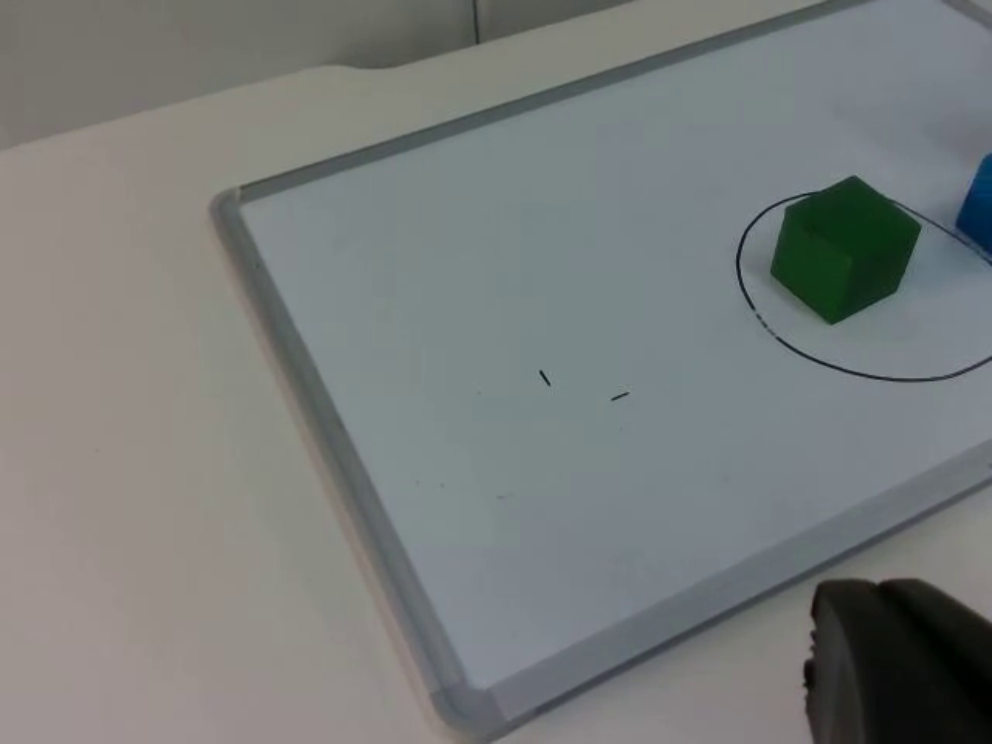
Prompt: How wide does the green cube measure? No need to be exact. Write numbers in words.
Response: eight centimetres

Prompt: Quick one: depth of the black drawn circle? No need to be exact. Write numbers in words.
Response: fifty centimetres

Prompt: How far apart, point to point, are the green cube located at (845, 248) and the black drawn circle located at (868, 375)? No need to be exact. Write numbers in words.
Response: seven centimetres

